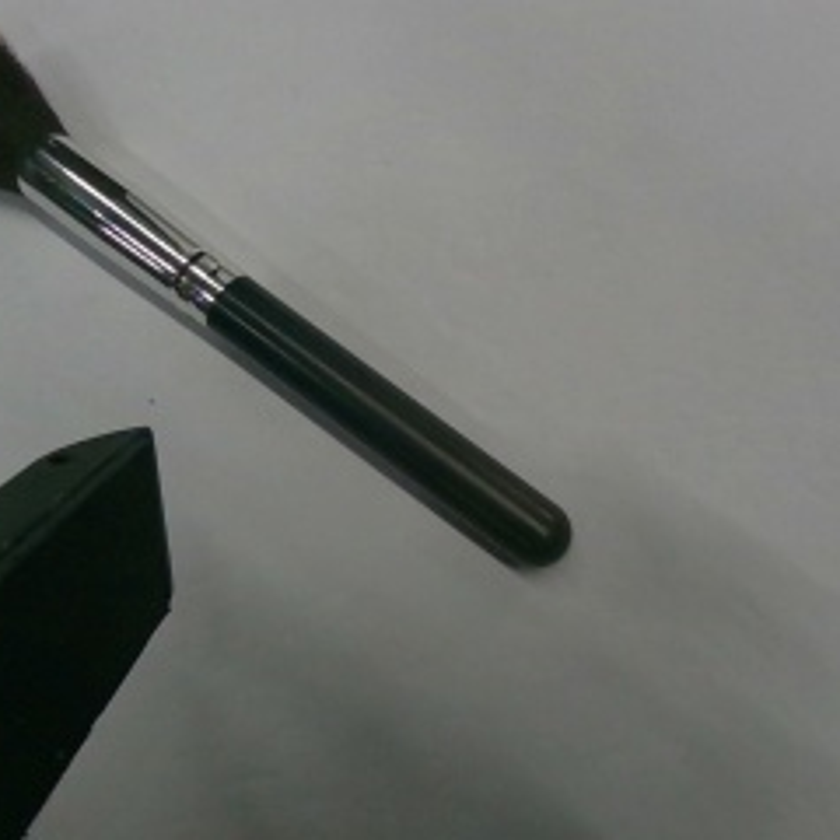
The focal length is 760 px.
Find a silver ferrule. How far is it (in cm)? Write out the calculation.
Position in the image: (71, 187)
Opposite edges: (103, 253), (142, 203)
Span in pixels = √((142 − 103)² + (253 − 203)²) = 63 px
Real span ≈ 1.2 cm
Distance from the camera = focal length × real span ÷ span in pixels = 760 × 1.2 ÷ 63 = 14.5 cm
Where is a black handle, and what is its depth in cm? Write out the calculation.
Position in the image: (456, 481)
Opposite edges: (217, 299), (559, 555)
Span in pixels = √((559 − 217)² + (555 − 299)²) = 427 px
Real span ≈ 7.5 cm
Distance from the camera = focal length × real span ÷ span in pixels = 760 × 7.5 ÷ 427 = 13.3 cm
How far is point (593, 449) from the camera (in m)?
0.139
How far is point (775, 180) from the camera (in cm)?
14.7
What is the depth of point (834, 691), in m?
0.130
